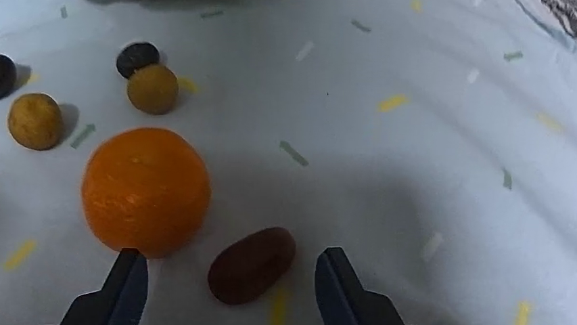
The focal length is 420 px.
1. How wide does the hand have to open to take the dark maroon oval fruit at 249,266? Tell me briefly.
1.9 cm or so.
2. I'd like the distance from the camera to the dark maroon oval fruit at 249,266. Tell me briefly.
About 13.0 cm.
3. How big is the dark maroon oval fruit at 249,266 along its longest side? Tell me briefly.
Around 3.3 cm long.
